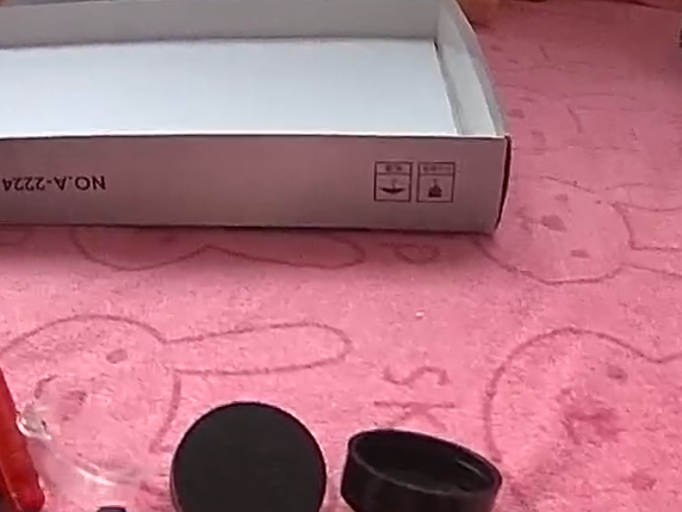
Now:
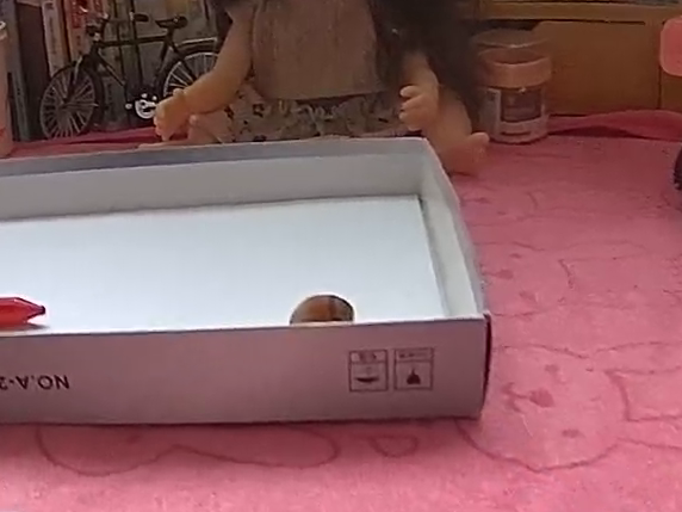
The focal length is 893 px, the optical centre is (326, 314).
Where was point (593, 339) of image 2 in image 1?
[600, 176]
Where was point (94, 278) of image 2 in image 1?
[122, 96]
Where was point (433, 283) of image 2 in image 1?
[449, 116]
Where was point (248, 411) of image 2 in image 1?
[278, 215]
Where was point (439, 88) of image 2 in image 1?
out of view
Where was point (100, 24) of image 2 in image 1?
out of view
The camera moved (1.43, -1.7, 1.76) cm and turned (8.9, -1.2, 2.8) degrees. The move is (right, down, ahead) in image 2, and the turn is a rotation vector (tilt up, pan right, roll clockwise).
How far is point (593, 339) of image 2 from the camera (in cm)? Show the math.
In image 1: (600, 176)
Lens distortion: too large to triangulate
Depth ≈ 32.9 cm
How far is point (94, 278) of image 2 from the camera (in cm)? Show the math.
In image 1: (122, 96)
Lens distortion: too large to triangulate
Depth ≈ 40.0 cm
